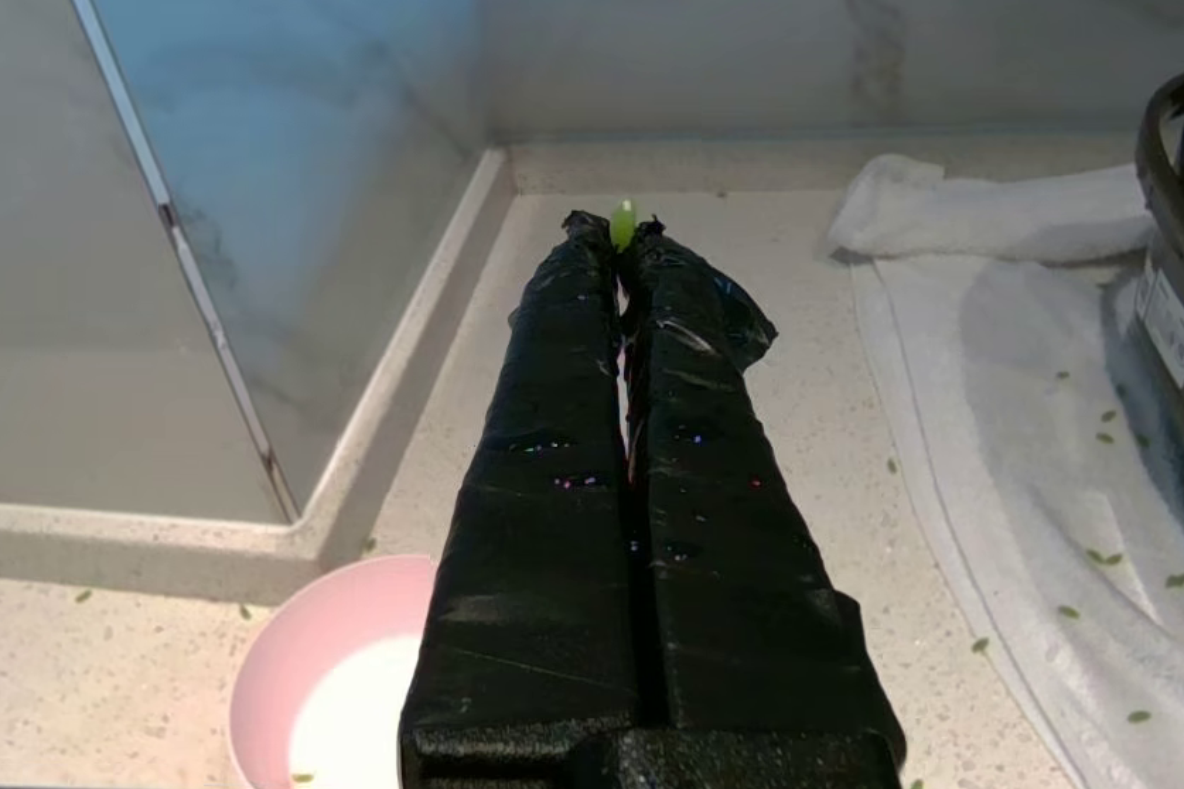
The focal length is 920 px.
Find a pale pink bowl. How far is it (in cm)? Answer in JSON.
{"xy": [360, 607], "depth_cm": 40.6}
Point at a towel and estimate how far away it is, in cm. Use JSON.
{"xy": [1159, 670], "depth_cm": 35.2}
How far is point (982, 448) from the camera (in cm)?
45.7
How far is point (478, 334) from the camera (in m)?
0.588
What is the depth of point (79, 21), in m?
0.291
